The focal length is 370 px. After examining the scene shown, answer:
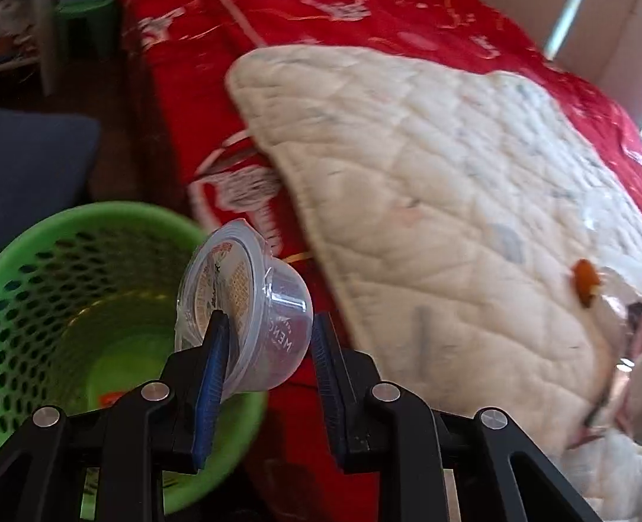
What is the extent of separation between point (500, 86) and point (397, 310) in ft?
1.944

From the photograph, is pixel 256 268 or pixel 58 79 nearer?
pixel 256 268

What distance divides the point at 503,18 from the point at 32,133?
1.776 meters

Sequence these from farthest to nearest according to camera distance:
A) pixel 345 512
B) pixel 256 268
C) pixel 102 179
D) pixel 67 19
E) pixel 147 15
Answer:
pixel 67 19 → pixel 102 179 → pixel 147 15 → pixel 345 512 → pixel 256 268

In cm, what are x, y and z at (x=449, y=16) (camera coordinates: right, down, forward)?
(53.5, -91.8, 112.7)

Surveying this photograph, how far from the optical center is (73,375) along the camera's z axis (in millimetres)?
375

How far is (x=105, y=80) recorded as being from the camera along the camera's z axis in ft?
3.615

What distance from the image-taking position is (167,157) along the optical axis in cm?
45.7

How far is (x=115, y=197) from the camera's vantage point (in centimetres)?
84.5

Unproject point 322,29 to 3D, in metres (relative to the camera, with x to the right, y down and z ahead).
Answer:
(0.014, -0.383, 0.525)

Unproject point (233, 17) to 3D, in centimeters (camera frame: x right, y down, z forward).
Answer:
(-14.1, -42.0, 51.8)

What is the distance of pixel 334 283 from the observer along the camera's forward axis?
27.4cm

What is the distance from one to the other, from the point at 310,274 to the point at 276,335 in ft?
0.593

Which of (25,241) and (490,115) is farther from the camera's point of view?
(490,115)

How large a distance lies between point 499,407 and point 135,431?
20.9 cm

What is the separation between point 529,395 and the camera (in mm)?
202

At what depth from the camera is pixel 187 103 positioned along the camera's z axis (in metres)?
0.436

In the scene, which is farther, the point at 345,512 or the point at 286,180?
the point at 286,180

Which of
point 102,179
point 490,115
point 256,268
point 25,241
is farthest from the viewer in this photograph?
point 102,179

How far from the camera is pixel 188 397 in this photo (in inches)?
3.04

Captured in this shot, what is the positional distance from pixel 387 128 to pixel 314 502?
1.109ft

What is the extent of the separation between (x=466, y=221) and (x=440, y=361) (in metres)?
0.124

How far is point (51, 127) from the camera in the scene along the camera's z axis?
0.353 meters
